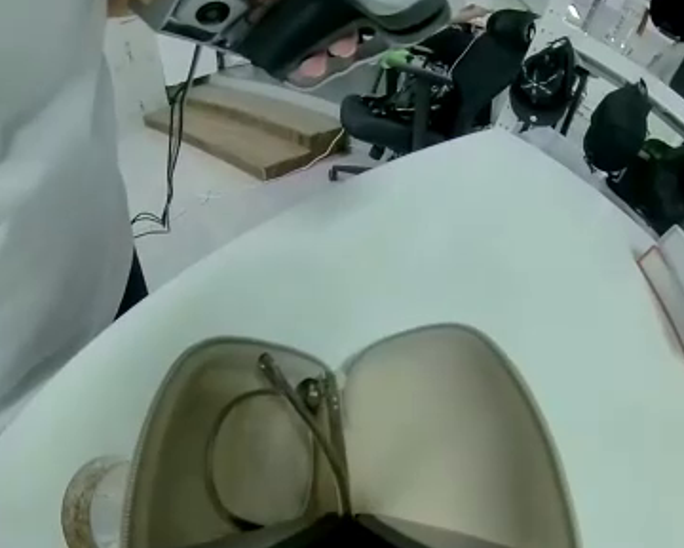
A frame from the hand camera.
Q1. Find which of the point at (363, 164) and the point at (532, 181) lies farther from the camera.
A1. the point at (363, 164)

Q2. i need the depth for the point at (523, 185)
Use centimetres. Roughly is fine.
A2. 33 centimetres

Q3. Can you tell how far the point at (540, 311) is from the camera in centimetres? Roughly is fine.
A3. 19 centimetres

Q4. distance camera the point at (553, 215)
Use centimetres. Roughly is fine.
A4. 30 centimetres

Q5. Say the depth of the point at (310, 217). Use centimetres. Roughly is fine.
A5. 22 centimetres

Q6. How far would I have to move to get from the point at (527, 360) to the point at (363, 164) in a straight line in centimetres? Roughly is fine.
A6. 168 centimetres

